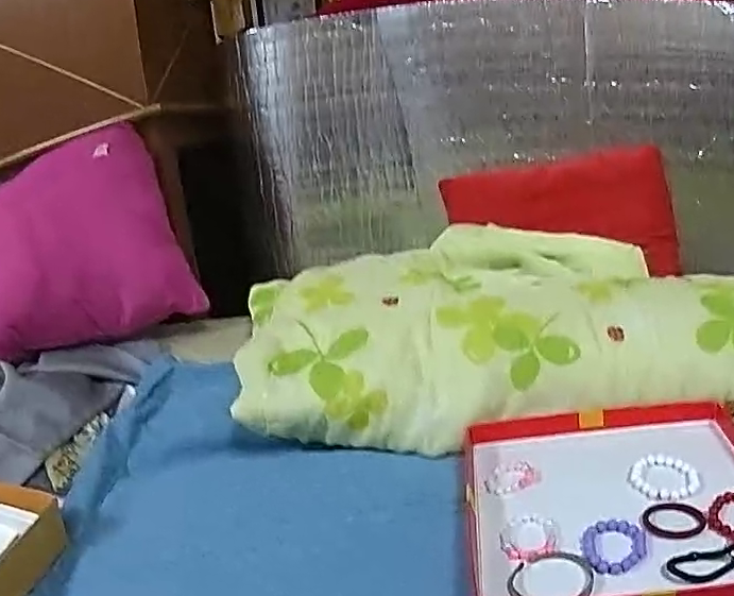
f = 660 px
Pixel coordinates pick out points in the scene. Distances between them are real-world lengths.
Euclidean distance pixel [617, 27] to pixel [490, 83]: 26.6cm
Euclidean distance pixel [83, 314] to pixel [607, 232]: 87.2cm
Euclidean distance pixel [53, 184] to pixel [217, 74]: 45.2cm
closer to viewer pixel [53, 184] vs pixel [496, 314]: pixel [496, 314]
more distant of pixel [83, 314] / pixel [217, 74]: pixel [217, 74]
depth to pixel [490, 83]: 116.9cm
pixel [607, 232] distance to camera: 110.4cm
depth to pixel [617, 27]: 108.1cm
